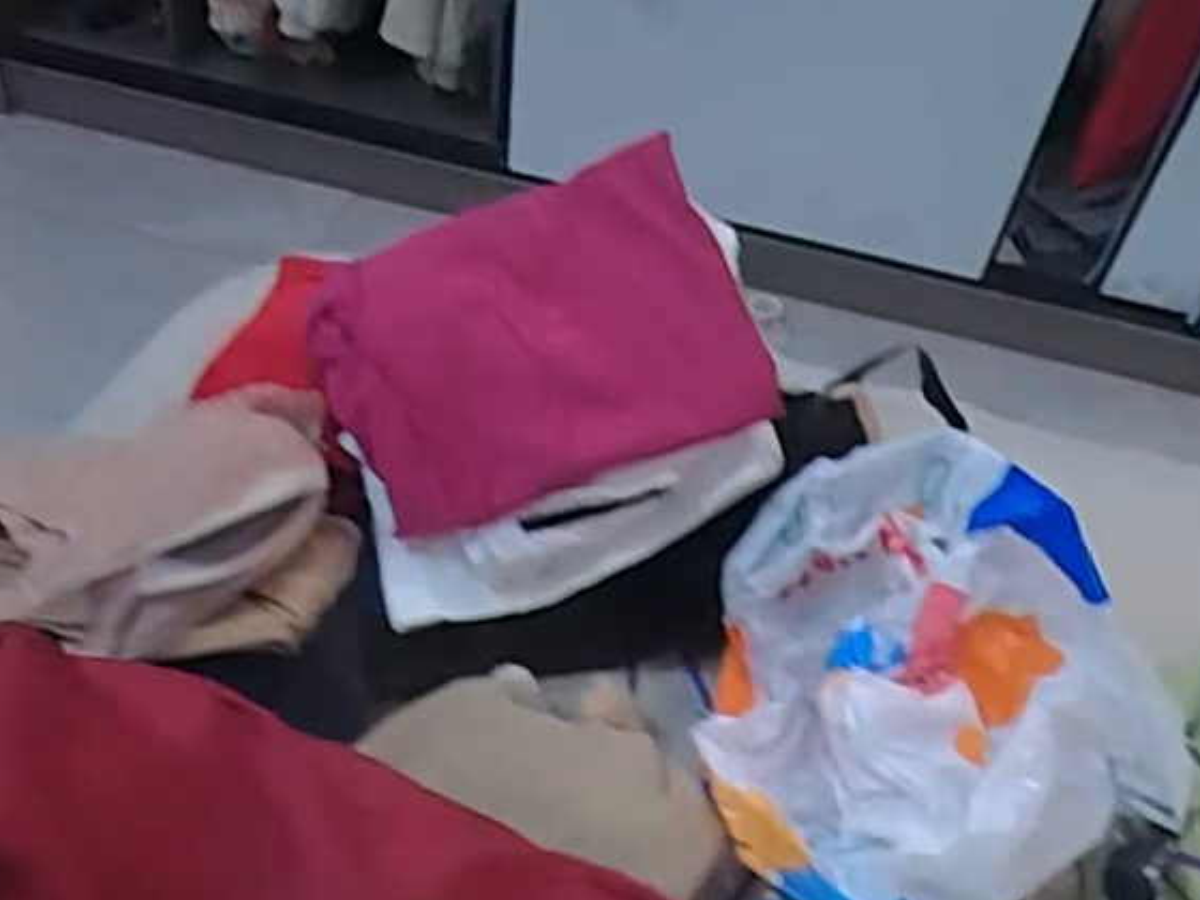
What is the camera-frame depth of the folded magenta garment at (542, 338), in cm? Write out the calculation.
Edges: (342, 431), (732, 269)
True size across the line of sight ≈ 24.6 cm
Size in pixels = √((732 − 342)² + (431 − 269)²) = 422 px
Focal length ≈ 1210 px
Depth = focal length × true size / size in pixels = 1210 × 24.6 / 422 = 70.5 cm
